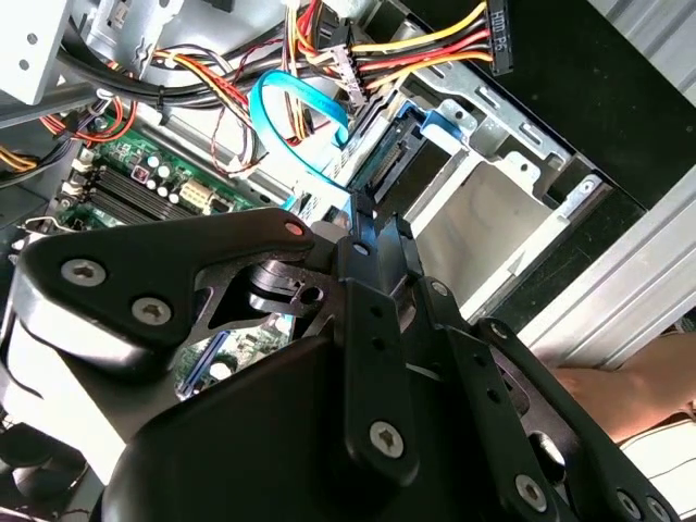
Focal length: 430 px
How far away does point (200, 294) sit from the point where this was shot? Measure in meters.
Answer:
0.092 meters
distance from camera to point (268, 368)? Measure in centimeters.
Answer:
7.6 centimeters
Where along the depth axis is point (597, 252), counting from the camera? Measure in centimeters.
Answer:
17.7 centimeters
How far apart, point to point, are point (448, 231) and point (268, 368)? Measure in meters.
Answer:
0.251 meters
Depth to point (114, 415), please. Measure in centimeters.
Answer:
6.3 centimeters
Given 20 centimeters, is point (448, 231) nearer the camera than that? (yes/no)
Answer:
no
